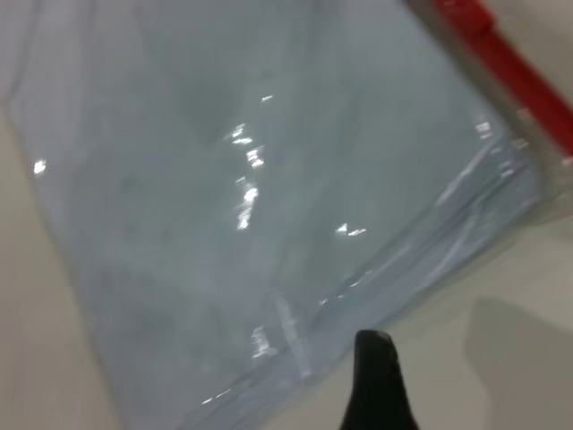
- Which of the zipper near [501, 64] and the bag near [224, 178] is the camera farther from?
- The bag is the farther one.
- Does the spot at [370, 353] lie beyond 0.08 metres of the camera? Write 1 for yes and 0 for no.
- 1
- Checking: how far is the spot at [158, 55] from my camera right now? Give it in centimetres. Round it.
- It's roughly 26 centimetres from the lens.
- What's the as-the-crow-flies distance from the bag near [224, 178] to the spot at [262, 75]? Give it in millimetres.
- Around 47 millimetres.
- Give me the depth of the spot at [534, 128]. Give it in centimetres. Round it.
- I'd estimate 17 centimetres.
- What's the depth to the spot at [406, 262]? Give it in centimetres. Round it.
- That's 19 centimetres.
